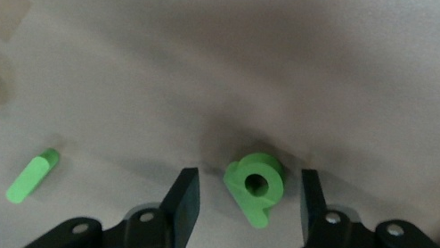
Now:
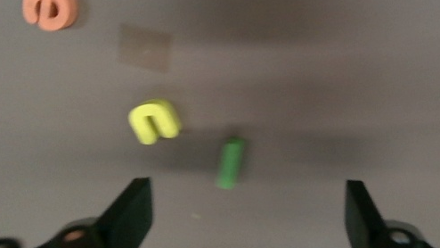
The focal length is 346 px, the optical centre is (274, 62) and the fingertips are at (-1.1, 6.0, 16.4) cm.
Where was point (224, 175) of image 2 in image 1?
[19, 188]
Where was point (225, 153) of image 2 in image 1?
[31, 166]
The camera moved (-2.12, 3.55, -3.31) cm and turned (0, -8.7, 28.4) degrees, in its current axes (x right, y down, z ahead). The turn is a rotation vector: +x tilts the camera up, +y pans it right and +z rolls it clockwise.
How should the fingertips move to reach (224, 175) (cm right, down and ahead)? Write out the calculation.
Match in image 1: (19, 188)
Lens distortion: small
Corrected for the turn = (19, 188) rotated by (0, 8.7, -28.4) degrees = (171, 264)
Disparity in y = 264 - 175 = 89 px
Pixels from centre = 264 - 62 = 202 px
Depth = (focal length * move down - pixels from centre * move ahead) / disparity = (346 * 3.55 - 202 * (-3.31)) / 89 = (1228.3 - (-668.62)) / 89 = 1896.92 / 89 = 21.3 cm
Right of the camera = (x - centre x) * depth / focal length = (224 - 274) * 21.3 / 346 = -3.1 cm
Down from the camera = (y - centre y) * depth / focal length = (175 - 62) * 21.3 / 346 = 7.0 cm
Offset = (right, down, depth) - fingertips = (-3.1, 7.0, 21.3) - (-1.1, 6.0, 16.4) = (-2.0, 1.0, 4.9) cm
Between the fingers? no
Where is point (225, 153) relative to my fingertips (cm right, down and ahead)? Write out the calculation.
Match in image 1: (31, 166)
Lens distortion: small
Corrected for the turn = (31, 166) rotated by (0, 8.7, -28.4) degrees = (171, 242)
Disparity in y = 242 - 153 = 89 px
Pixels from centre = 242 - 62 = 180 px
Depth = (focal length * move down - pixels from centre * move ahead) / disparity = (346 * 3.55 - 180 * (-3.31)) / 89 = (1228.3 - (-595.8)) / 89 = 1824.1 / 89 = 20.5 cm
Right of the camera = (x - centre x) * depth / focal length = (225 - 274) * 20.5 / 346 = -2.9 cm
Down from the camera = (y - centre y) * depth / focal length = (153 - 62) * 20.5 / 346 = 5.4 cm
Offset = (right, down, depth) - fingertips = (-2.9, 5.4, 20.5) - (-1.1, 6.0, 16.4) = (-1.8, -0.6, 4.1) cm
Between the fingers? no
